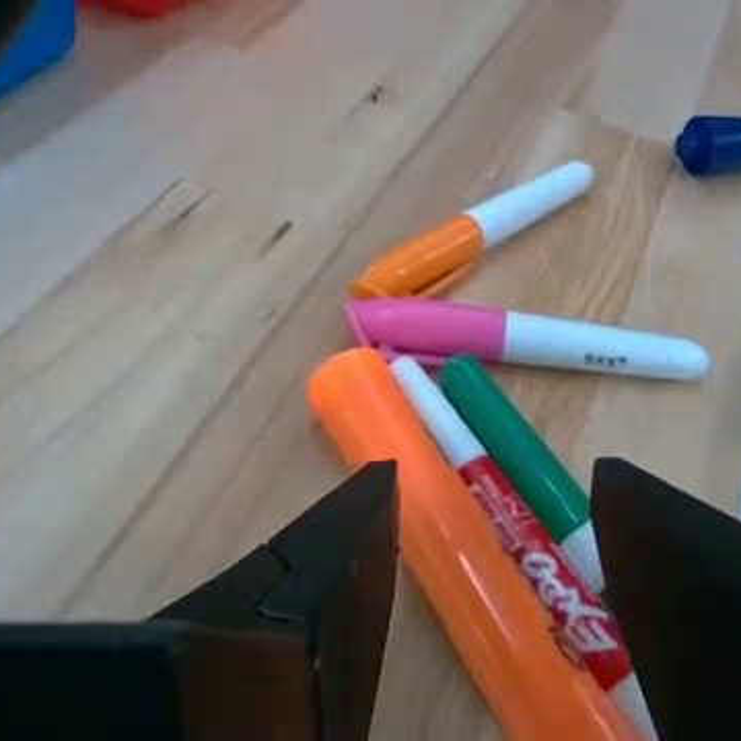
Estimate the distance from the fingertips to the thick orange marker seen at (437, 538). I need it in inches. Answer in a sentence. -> From the fingertips, the distance to the thick orange marker seen at (437, 538) comes to 0.7 inches.
